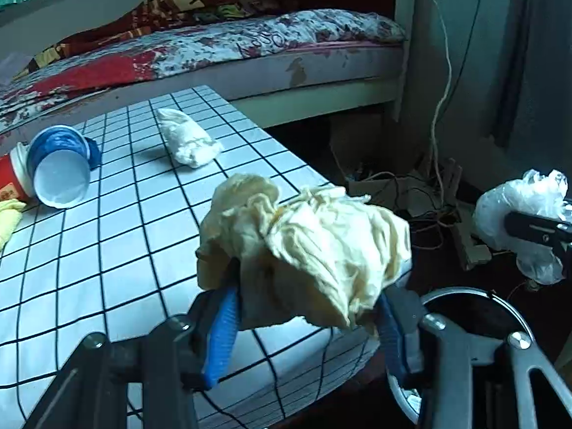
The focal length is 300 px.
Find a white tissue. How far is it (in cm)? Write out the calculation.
Position in the image: (189, 144)
Opposite edges: (169, 154), (197, 122)
Span in the image = √((197 − 169)² + (154 − 122)²) = 43 px
Actual span ≈ 4.6 cm
Depth = focal length × actual span ÷ span in the image = 300 × 4.6 ÷ 43 = 32.1 cm
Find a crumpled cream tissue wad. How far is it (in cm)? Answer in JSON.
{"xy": [309, 247], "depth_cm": 8.9}
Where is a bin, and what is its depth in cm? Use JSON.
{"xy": [476, 311], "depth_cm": 39.3}
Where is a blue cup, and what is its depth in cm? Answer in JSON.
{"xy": [61, 169], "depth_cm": 22.7}
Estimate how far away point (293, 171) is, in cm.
28.8
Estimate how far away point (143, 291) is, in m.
0.18
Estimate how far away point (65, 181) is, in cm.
23.5
